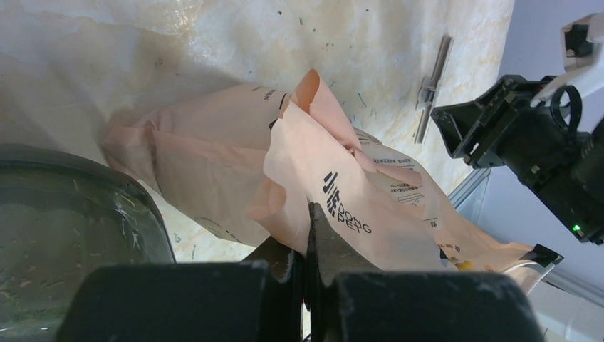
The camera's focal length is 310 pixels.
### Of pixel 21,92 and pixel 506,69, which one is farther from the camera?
Pixel 506,69

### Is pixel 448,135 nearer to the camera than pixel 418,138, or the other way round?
Pixel 448,135

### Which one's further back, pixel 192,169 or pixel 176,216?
Pixel 176,216

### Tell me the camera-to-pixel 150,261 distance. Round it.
About 15 cm

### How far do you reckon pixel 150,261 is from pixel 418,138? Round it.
About 40 cm

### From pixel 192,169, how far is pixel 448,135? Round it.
About 30 cm

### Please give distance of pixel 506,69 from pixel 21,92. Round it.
About 74 cm

